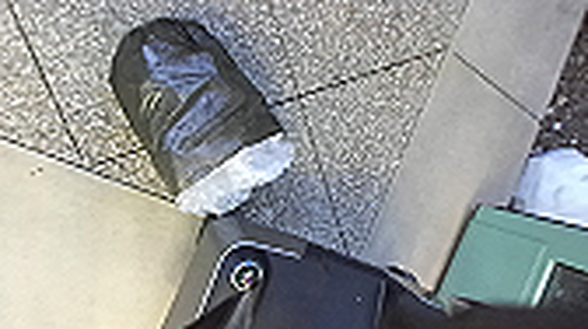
### Give me the width of the trash bag near (204,124), please. Use cm.
24.5cm

### How far is the trash bag near (204,124) from me, looking through this camera (cm)?
60.1cm

